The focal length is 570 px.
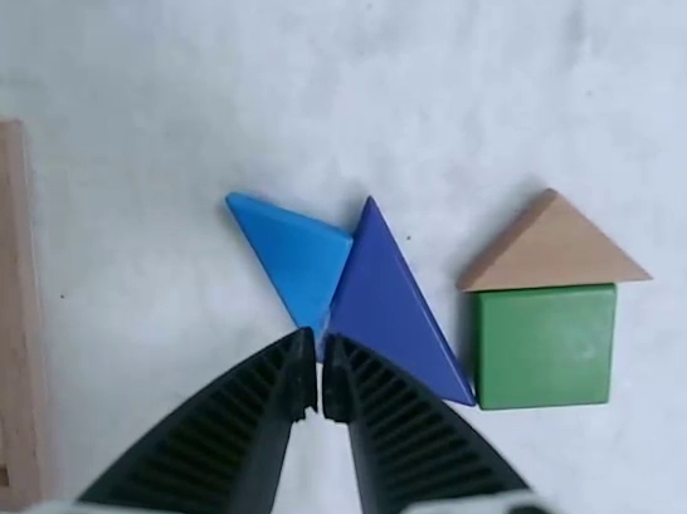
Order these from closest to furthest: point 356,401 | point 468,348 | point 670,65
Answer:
point 356,401 → point 670,65 → point 468,348

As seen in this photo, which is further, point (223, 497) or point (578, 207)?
point (578, 207)

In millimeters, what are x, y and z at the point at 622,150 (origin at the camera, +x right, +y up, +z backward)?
(69, 26, -142)

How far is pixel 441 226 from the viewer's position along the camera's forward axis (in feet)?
0.490

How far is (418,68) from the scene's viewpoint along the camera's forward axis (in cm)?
13.8

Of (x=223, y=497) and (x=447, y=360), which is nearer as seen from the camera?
(x=223, y=497)

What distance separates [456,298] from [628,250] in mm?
46

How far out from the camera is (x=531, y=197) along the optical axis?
14.6 centimetres

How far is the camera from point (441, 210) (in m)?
0.148

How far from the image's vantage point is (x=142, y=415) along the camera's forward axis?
0.171m

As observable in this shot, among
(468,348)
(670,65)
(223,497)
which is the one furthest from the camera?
(468,348)

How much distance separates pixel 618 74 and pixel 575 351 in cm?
7.0

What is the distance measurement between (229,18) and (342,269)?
0.218 ft

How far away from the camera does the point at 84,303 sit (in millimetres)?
161

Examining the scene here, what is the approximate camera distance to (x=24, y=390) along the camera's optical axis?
165 millimetres

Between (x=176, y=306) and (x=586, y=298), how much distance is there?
11.0cm

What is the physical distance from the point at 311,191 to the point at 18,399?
106 millimetres

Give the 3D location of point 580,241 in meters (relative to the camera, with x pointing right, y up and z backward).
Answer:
(0.059, 0.004, -0.141)

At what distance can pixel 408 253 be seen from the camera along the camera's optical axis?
15.2cm

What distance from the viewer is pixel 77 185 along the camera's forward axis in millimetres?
151

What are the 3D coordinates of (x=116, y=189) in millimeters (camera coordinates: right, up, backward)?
(-60, 18, -151)

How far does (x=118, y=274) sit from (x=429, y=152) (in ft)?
0.298

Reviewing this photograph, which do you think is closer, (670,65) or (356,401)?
(356,401)
